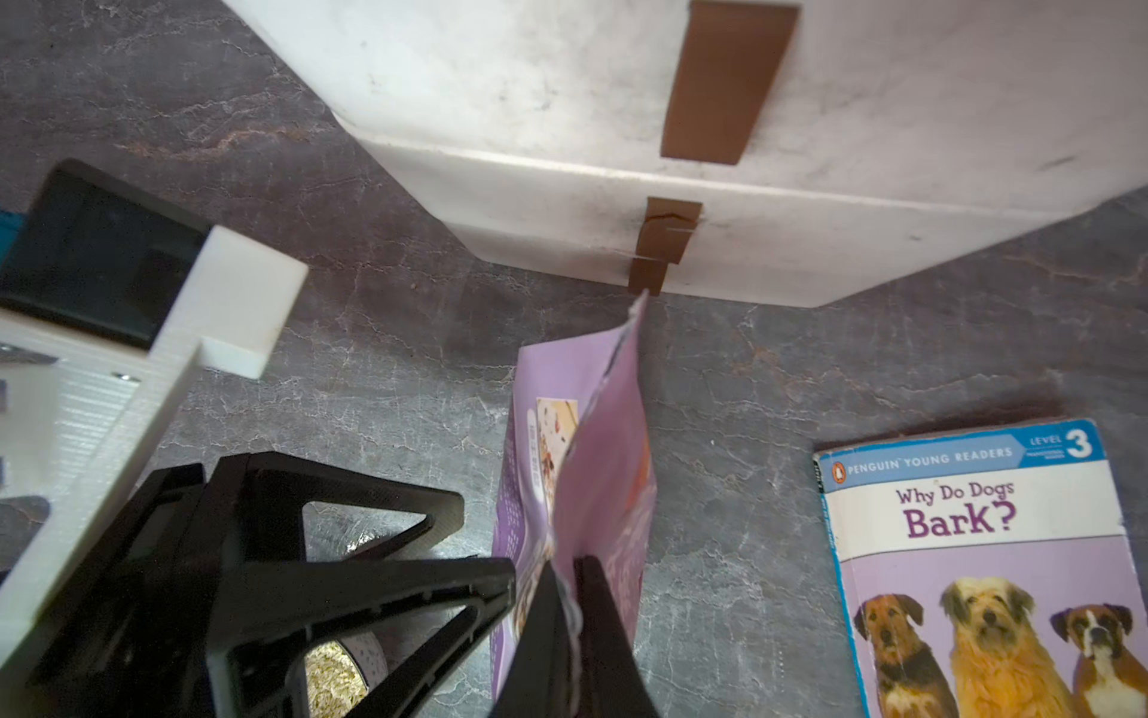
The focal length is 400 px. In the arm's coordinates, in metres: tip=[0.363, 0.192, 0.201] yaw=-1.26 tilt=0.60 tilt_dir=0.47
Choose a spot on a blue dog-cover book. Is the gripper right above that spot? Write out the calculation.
Blue dog-cover book: pixel (986, 569)
Going straight down, the gripper lands at: (597, 466)
Offset right in the picture ≈ 0.236 m
Offset up in the picture ≈ -0.051 m
Picture right, in the arm's axes = (cos(yaw), sin(yaw)) = (cos(-1.26), sin(-1.26)) = (0.306, -0.952)
Picture up, in the arm's axes = (-sin(yaw), cos(yaw)) = (0.952, 0.306)
Move = offset right × picture right + offset up × picture up = 0.236 × (0.306, -0.952) + (-0.051) × (0.952, 0.306) = (0.024, -0.240) m
New position = tip + move = (0.363, 0.192) + (0.024, -0.240) = (0.387, -0.048) m
Length of the move = √(0.024² + (-0.240)²) = 0.241 m
Lined up (within 0.02 m)? 0.241 ≥ 0.02, so no
